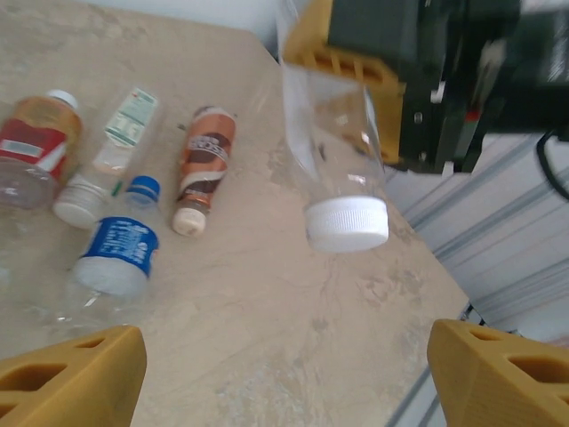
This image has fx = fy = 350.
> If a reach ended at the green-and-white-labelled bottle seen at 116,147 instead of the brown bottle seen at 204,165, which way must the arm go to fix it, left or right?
right
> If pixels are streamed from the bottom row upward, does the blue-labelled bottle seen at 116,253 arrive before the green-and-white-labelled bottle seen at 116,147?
yes
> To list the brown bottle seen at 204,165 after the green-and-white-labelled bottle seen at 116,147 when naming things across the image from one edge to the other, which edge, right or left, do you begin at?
left
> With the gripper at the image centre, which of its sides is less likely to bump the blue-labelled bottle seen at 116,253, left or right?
right
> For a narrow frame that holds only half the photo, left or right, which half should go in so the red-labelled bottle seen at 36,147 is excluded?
right
